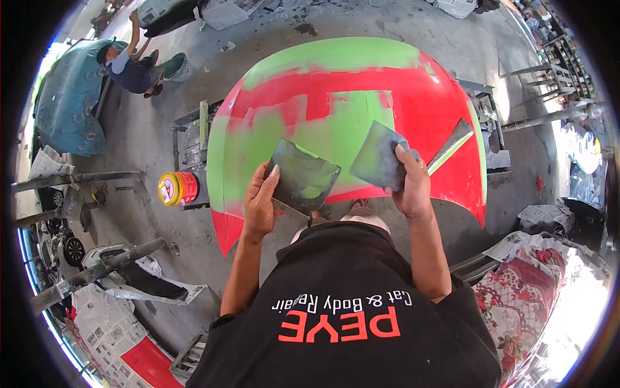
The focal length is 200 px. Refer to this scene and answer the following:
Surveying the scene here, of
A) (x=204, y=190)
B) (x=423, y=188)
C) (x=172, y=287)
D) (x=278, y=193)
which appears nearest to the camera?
(x=423, y=188)

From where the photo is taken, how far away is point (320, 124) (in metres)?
0.642

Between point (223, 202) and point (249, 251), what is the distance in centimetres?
51.1

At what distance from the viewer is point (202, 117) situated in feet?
2.559

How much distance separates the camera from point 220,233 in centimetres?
82.4

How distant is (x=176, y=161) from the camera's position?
0.874 metres

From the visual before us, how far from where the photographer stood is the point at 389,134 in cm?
30.8

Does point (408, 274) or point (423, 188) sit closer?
point (423, 188)

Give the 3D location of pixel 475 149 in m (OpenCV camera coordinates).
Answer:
(0.711, -0.216, 0.654)

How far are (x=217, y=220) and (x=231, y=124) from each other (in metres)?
0.422

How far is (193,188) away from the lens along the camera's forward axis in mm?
781

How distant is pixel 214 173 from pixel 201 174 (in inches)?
6.06

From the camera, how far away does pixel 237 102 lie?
26.12 inches

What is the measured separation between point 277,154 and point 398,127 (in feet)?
1.557

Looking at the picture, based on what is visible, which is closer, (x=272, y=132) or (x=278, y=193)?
(x=278, y=193)

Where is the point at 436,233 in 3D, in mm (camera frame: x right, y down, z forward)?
(238, 70, 337)

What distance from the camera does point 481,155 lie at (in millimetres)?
668

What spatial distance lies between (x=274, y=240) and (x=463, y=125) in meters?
1.448

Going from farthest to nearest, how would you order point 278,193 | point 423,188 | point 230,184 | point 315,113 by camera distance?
point 230,184 > point 315,113 > point 278,193 > point 423,188

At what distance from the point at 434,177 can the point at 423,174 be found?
102.4 centimetres

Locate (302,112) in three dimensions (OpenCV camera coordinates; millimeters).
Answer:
(-48, -296, 639)

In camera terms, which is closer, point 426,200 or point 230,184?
point 426,200

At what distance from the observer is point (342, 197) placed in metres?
0.606
